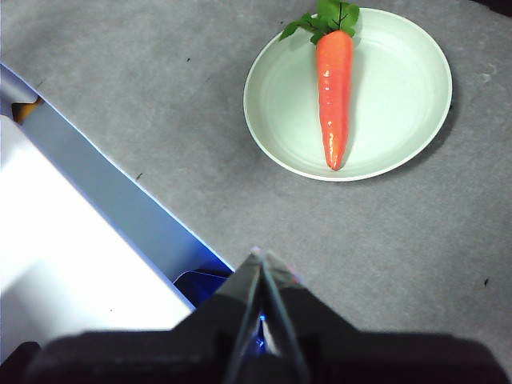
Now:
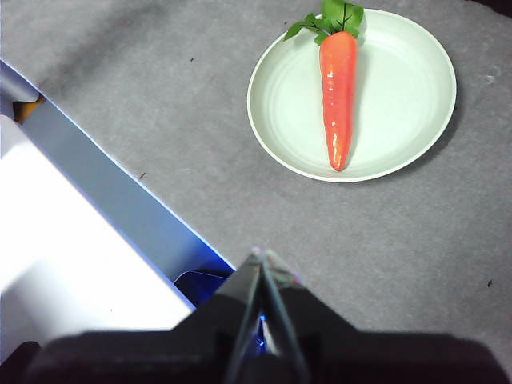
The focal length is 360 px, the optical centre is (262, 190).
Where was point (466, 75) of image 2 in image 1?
[462, 74]
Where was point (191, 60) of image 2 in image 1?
[188, 60]
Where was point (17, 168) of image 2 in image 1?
[14, 169]
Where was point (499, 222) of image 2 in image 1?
[495, 220]
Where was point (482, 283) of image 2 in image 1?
[478, 281]
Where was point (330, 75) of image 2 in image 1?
[326, 74]
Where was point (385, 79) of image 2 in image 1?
[381, 78]
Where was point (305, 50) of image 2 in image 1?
[301, 49]
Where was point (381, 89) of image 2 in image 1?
[377, 88]
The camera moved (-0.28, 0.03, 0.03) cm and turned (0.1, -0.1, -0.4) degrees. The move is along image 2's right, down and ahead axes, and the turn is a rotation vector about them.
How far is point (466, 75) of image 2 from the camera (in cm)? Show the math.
Same point in image 1: (462, 74)
Lens distortion: small
With the camera's turn undone = (462, 74) rotated by (-0.1, 0.1, 0.4) degrees = (464, 76)
Parallax in x = 464 - 466 = -2 px, too small to triangulate
Estimated depth ~ 36.2 cm
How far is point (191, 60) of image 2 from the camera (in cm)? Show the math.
Same point in image 1: (188, 60)
Lens distortion: small
With the camera's turn undone = (188, 60) rotated by (-0.1, 0.1, 0.4) degrees = (190, 60)
Parallax in x = 190 - 191 = -1 px, too small to triangulate
Estimated depth ~ 45.0 cm
